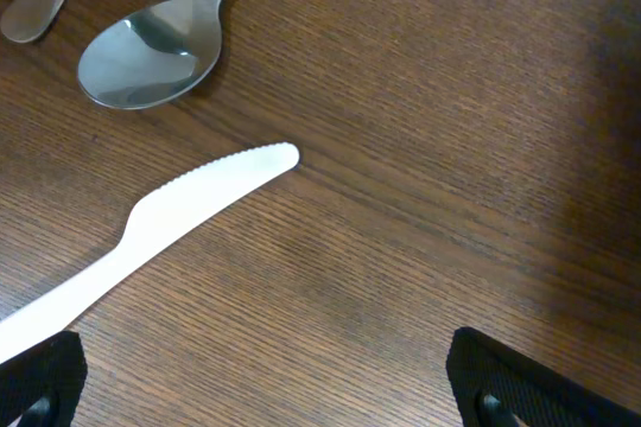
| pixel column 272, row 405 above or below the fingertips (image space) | Below |
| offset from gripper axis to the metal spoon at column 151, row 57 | Left by 0.046 m and up by 0.061 m |
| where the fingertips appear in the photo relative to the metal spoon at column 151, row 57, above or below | Below |
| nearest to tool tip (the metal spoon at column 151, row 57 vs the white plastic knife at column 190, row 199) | The white plastic knife |
